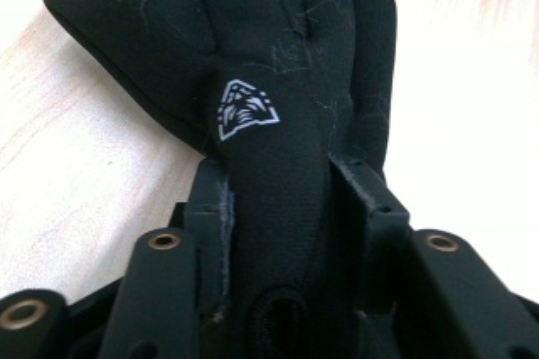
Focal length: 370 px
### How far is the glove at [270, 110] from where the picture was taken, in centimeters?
Maybe 8.7 cm.

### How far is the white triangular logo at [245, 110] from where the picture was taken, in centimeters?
Maybe 8.8 cm.

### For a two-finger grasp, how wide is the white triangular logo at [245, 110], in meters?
My estimate is 0.013 m.

